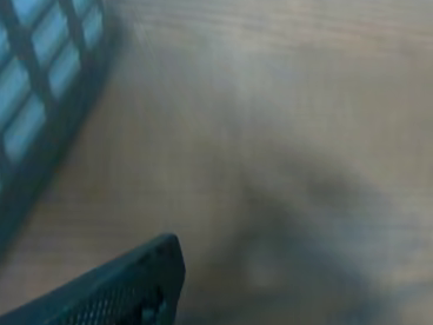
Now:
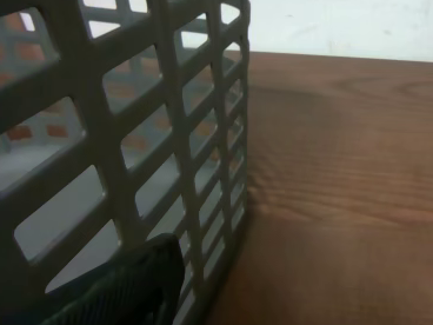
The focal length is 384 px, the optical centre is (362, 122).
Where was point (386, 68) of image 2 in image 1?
out of view
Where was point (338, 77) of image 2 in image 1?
out of view
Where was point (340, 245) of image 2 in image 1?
[231, 62]
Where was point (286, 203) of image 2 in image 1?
[167, 21]
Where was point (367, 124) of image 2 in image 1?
out of view
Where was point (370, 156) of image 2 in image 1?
out of view
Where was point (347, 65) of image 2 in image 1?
out of view
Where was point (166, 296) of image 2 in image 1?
on the gripper
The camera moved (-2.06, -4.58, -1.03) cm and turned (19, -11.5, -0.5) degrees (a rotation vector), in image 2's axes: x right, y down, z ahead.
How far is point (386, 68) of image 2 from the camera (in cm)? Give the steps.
Match in image 1: out of view, so can't triangulate
Depth ≈ 58.4 cm
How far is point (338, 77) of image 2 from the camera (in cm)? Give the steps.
Match in image 1: out of view, so can't triangulate
Depth ≈ 55.1 cm
